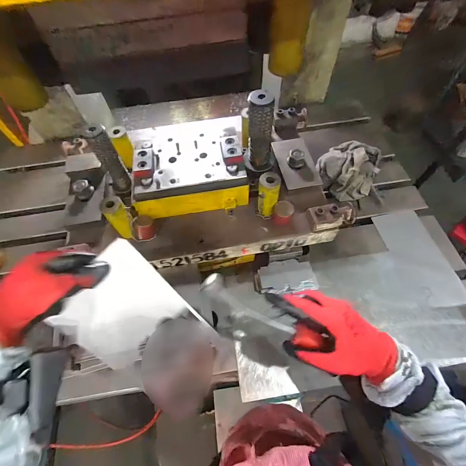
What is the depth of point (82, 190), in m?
0.562
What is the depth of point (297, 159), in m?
0.586
